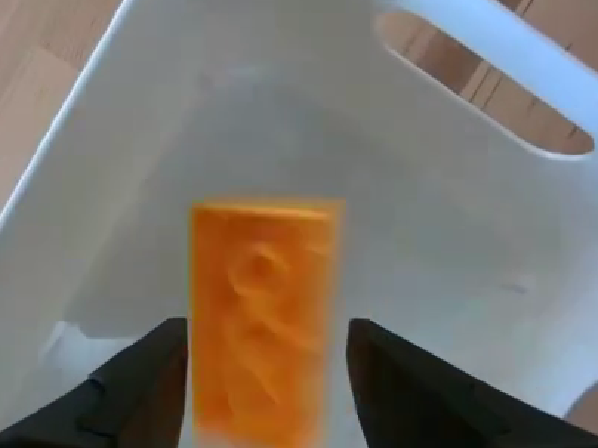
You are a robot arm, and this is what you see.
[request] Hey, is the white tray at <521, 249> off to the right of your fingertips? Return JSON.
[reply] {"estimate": true}
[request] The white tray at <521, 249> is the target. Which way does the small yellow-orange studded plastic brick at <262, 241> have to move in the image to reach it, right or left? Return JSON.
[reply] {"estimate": "right"}
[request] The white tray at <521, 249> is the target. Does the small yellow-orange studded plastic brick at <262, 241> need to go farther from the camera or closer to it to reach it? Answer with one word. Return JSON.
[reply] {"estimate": "farther"}
